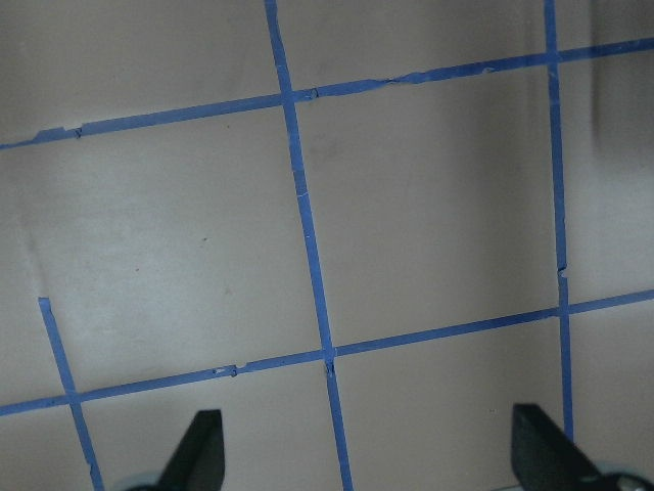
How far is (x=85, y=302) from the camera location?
1.413 feet

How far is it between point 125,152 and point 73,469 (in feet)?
1.04

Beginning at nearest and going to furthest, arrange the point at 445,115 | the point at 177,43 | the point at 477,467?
the point at 177,43, the point at 445,115, the point at 477,467

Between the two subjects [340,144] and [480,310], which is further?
[480,310]

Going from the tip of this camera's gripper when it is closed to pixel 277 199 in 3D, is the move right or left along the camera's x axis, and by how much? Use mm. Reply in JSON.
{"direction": "left", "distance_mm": 61}

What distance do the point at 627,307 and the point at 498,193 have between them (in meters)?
0.19

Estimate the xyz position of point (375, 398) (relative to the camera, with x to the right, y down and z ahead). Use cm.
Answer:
(4.3, 15.7, 47.6)

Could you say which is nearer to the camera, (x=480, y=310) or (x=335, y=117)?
(x=335, y=117)

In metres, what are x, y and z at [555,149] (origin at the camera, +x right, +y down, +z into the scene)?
(0.207, -0.086, 0.438)

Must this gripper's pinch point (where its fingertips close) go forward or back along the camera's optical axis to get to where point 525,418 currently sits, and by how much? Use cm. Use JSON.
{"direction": "back", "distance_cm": 2.4}

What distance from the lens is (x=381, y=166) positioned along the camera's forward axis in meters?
0.43

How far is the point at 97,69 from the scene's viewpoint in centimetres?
39.2

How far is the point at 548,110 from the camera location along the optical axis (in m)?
0.43

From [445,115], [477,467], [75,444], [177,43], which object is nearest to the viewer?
[177,43]

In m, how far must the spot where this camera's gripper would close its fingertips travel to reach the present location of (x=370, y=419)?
0.34

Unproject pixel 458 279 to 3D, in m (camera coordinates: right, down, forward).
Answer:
(0.121, 0.036, 0.457)

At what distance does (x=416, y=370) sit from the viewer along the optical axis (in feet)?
1.55

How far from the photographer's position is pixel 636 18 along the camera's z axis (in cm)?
41.9

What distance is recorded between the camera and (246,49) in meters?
0.40

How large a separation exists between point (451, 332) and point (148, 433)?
31.3 cm

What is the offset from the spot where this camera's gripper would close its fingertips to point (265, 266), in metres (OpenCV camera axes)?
(-0.074, -0.038, 0.279)

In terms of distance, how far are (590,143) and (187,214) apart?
14.81 inches

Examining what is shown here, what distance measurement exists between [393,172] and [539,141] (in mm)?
138

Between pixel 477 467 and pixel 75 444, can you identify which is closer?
pixel 75 444

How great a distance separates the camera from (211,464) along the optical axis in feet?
0.42

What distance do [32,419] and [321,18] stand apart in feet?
1.50

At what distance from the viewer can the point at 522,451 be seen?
0.449 feet
